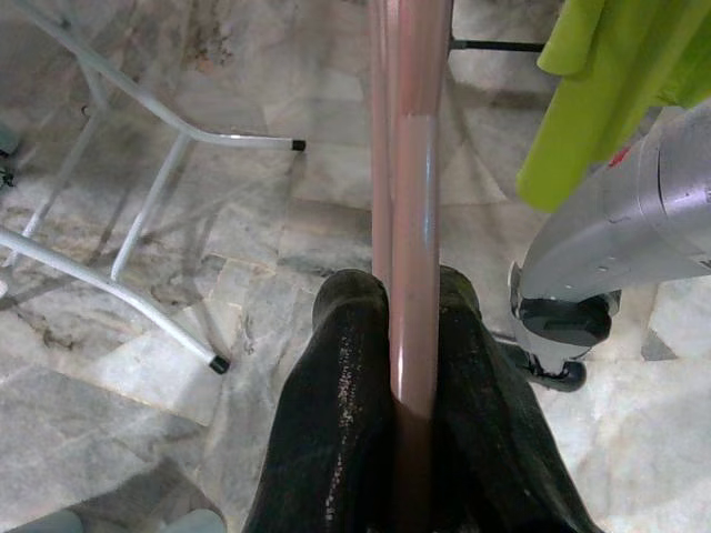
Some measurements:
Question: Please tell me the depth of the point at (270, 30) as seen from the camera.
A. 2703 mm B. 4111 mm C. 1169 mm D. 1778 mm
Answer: C

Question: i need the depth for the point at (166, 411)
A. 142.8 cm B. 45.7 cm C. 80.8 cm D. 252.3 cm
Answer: C

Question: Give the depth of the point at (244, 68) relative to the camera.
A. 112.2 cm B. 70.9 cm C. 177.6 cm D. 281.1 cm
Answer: A

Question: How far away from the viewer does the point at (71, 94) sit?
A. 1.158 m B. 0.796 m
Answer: A

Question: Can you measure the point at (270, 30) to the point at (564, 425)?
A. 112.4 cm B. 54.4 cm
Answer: A

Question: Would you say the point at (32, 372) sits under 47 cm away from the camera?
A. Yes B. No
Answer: B

